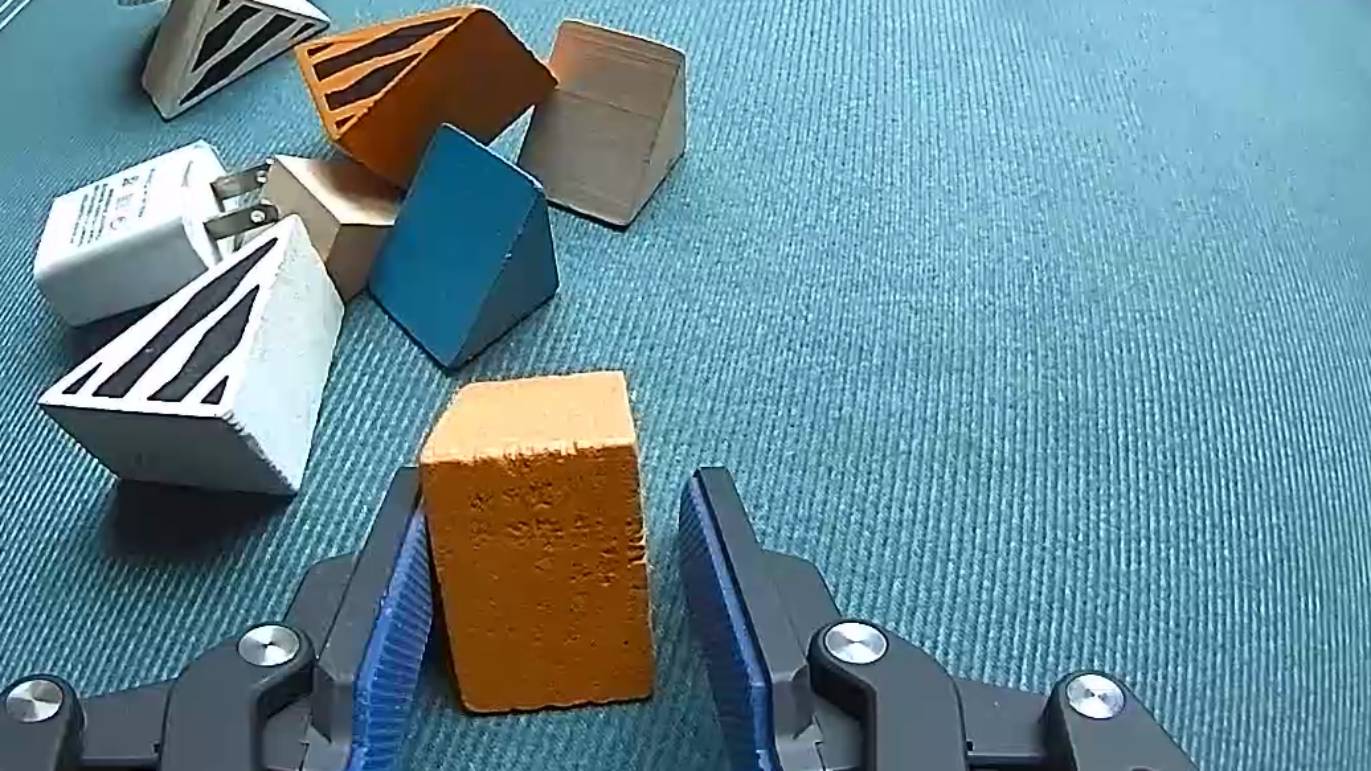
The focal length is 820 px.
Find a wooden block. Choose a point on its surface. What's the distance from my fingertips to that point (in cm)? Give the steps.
Where the fingertips would meet: at (575, 501), depth: about 12.9 cm
Wooden block: at (383, 85), depth: about 15.4 cm
Forward = object depth - fingertip depth = 15.4 - 12.9 = 2.5 cm
Right of the fingertips: about -3.8 cm
Down from the fingertips: about -7.4 cm
Total distance = sqrt(forward^2 + right^2 + down^2) = sqrt(2.5^2 + (-3.8)^2 + (-7.4)^2) = 8.7 cm
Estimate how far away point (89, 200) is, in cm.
16.1
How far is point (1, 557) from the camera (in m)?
0.130
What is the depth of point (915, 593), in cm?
11.5
